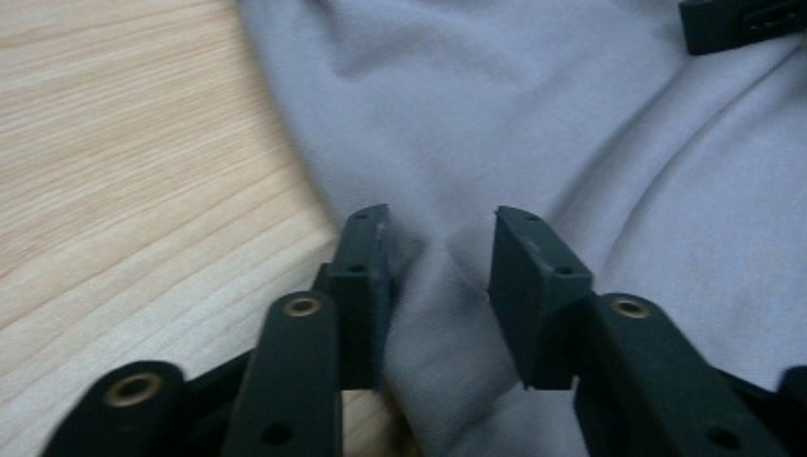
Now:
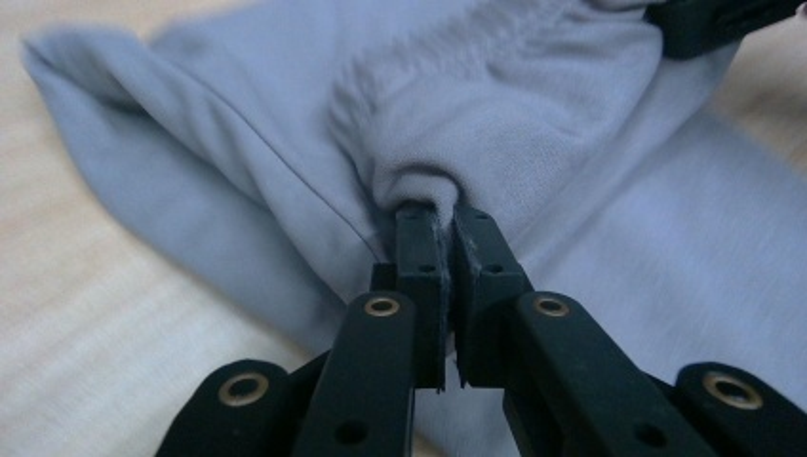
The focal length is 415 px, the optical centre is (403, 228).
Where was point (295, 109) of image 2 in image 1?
[292, 78]
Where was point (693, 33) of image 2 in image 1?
moved
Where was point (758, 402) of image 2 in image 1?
on the gripper
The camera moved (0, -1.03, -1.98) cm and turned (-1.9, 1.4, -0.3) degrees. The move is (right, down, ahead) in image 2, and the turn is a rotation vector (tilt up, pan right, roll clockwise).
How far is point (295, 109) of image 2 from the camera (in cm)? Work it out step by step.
Same point in image 1: (292, 78)
Lens distortion: small
Without the rotation = (292, 78) rotated by (1.9, -1.4, 0.3) degrees = (280, 61)
Parallax in y = 61 - 109 = -48 px
Pixels from centre = 61 - 228 = -167 px
Depth = (focal length * move down - pixels from centre * move ahead) / parallax = (415 * (-1.03) - (-167) * (-1.98)) / (-48) = (-427.45 - 330.66) / (-48) = -758.11 / (-48) = 15.8 cm
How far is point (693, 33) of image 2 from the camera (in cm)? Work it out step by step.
Same point in image 1: it moved, so can't triangulate
Depth by eye: about 14.1 cm
